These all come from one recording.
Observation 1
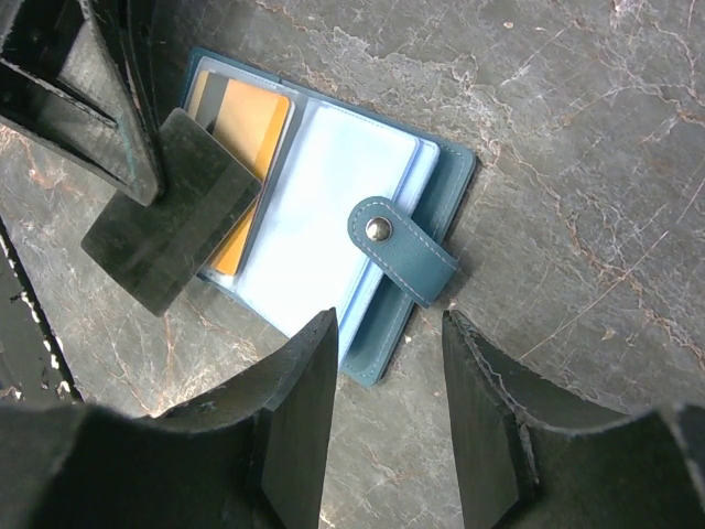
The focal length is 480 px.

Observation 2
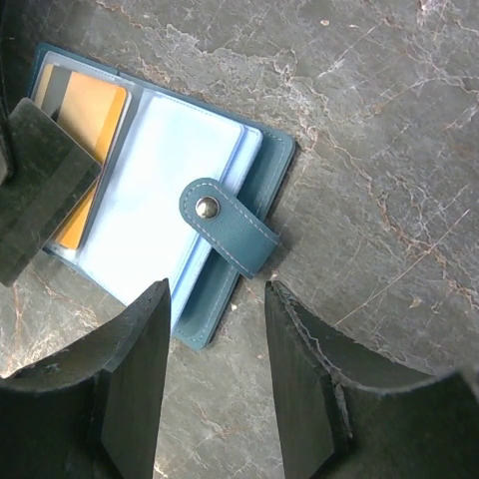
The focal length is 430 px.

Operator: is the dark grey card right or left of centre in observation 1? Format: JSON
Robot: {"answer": "left"}
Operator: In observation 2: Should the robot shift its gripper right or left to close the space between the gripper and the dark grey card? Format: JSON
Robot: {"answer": "left"}
